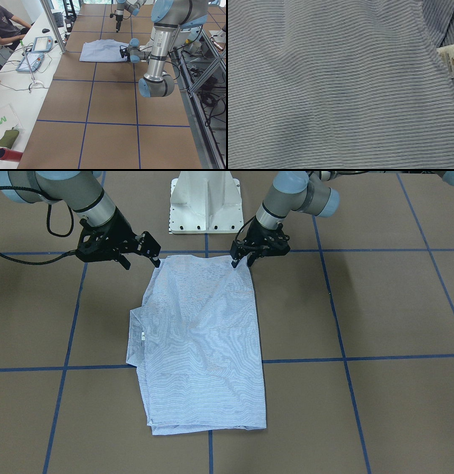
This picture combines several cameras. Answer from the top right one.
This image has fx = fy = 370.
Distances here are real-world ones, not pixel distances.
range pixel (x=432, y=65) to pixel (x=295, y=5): 139 mm
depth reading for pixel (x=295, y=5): 334 mm
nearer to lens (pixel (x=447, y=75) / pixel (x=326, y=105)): Pixel (x=447, y=75)
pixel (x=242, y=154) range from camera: 344 mm
